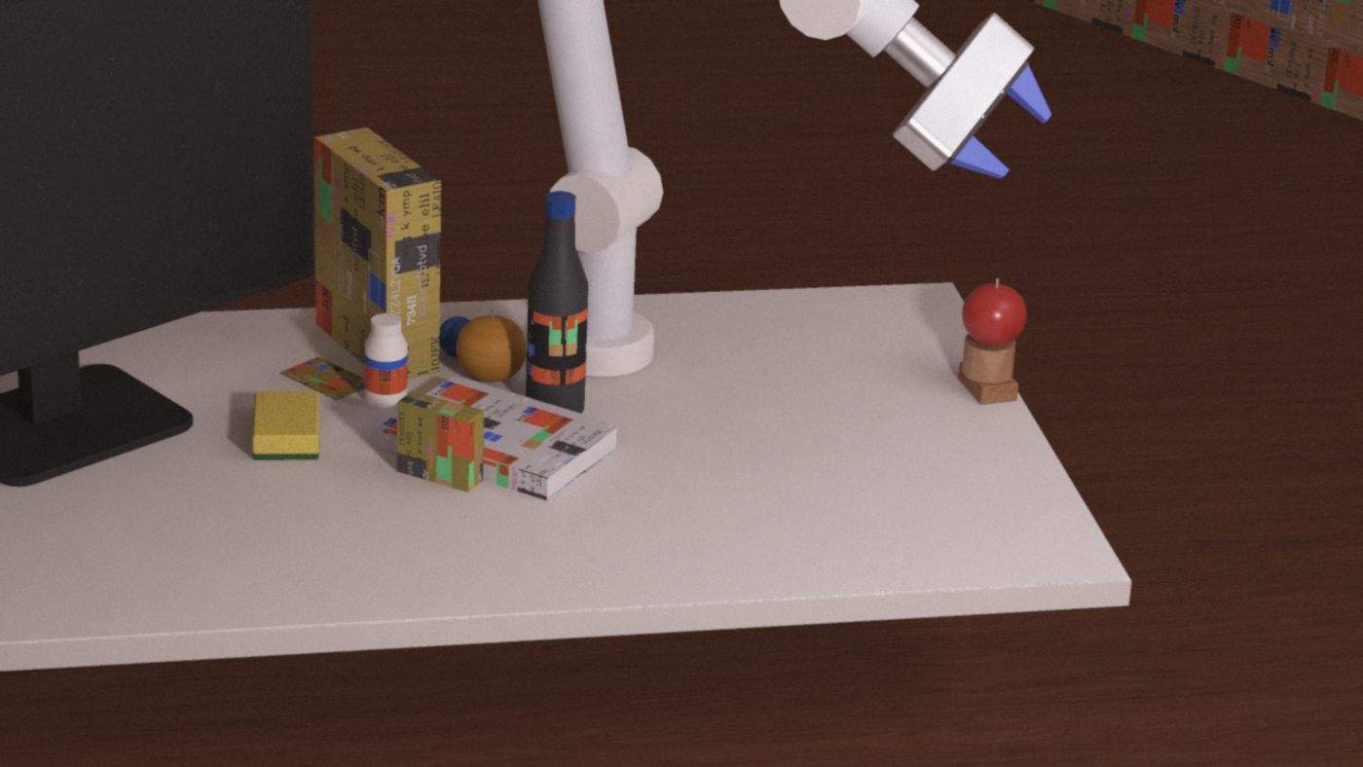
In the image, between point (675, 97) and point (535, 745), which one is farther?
point (675, 97)

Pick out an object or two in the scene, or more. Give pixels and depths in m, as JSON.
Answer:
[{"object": "book", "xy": [525, 438], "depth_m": 3.213}, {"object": "card", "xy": [326, 378], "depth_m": 3.365}]

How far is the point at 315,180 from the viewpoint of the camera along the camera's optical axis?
11.157ft

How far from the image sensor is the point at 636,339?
11.151 feet

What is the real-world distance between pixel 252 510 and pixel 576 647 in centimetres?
120.4

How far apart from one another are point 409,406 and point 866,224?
2.456 m

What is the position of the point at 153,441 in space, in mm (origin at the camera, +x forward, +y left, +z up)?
(3220, 516, -57)

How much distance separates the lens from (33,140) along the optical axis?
10.145 feet

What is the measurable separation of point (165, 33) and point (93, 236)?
208 millimetres

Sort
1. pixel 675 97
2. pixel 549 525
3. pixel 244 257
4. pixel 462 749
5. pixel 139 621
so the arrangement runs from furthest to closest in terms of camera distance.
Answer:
pixel 675 97
pixel 462 749
pixel 244 257
pixel 549 525
pixel 139 621

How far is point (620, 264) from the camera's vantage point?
3363 mm

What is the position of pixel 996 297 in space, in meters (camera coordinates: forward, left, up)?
(3.336, -0.319, 0.087)

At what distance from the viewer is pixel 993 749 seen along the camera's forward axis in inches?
160.95

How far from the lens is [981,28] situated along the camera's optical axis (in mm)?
3100

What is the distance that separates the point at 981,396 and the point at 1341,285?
2.162 meters

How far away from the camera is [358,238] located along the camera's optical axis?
334.2 centimetres

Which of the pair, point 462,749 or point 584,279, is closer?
point 584,279

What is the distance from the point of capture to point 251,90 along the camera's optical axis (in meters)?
3.252
